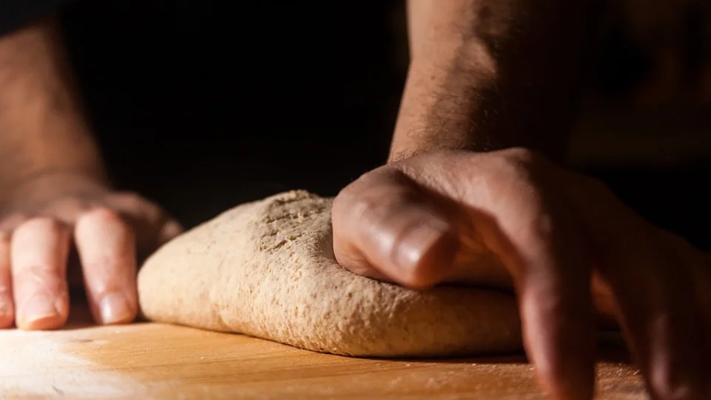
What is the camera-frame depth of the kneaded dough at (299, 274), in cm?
60.5
